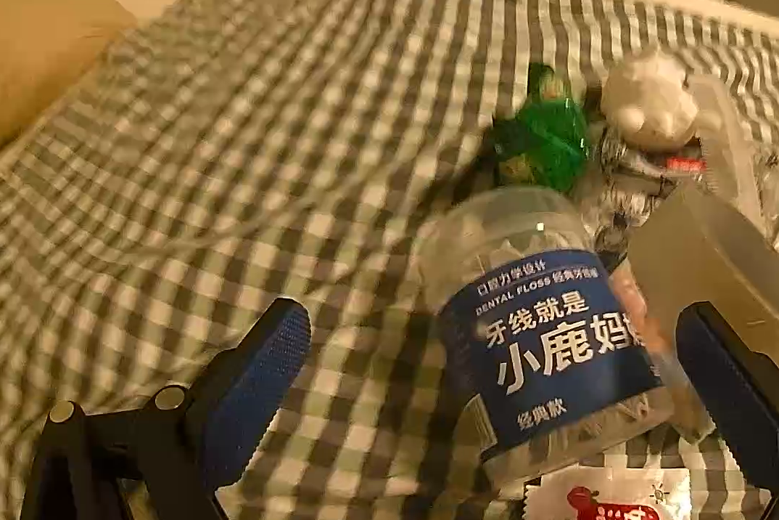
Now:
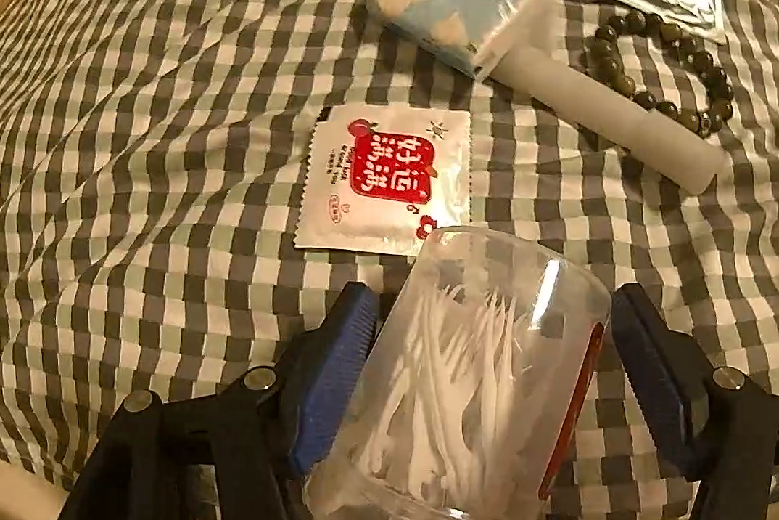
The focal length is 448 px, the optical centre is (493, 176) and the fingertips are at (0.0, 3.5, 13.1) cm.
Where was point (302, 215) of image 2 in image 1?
out of view
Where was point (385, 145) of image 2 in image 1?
[611, 518]
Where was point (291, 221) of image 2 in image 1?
out of view
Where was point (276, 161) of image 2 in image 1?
[471, 515]
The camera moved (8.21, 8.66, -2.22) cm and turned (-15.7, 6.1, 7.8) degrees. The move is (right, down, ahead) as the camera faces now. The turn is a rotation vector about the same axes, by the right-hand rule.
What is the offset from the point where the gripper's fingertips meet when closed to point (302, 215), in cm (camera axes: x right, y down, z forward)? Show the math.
Match in image 1: out of view, so can't triangulate
Estimated depth ≈ 15.4 cm
Right of the camera ≈ -7.0 cm
Down from the camera ≈ 1.4 cm
Offset = (right, down, depth) - fingertips = (-7.0, 1.4, 15.4) - (0.0, 3.5, 13.1) = (-7.0, -2.1, 2.3) cm
Would the fingertips close on that exact spot? no
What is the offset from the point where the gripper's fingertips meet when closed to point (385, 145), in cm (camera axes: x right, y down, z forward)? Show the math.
Match in image 1: (611, 518)
Lens distortion: too large to triangulate
Estimated depth ≈ 17.1 cm
Right of the camera = (x - centre x) * depth / focal length = (385 - 493) * 17.1 / 448 = -4.1 cm
Down from the camera = (y - centre y) * depth / focal length = (145 - 176) * 17.1 / 448 = -1.2 cm
Offset = (right, down, depth) - fingertips = (-4.1, -1.2, 17.1) - (0.0, 3.5, 13.1) = (-4.1, -4.7, 4.0) cm
Would the fingertips close on that exact spot? no
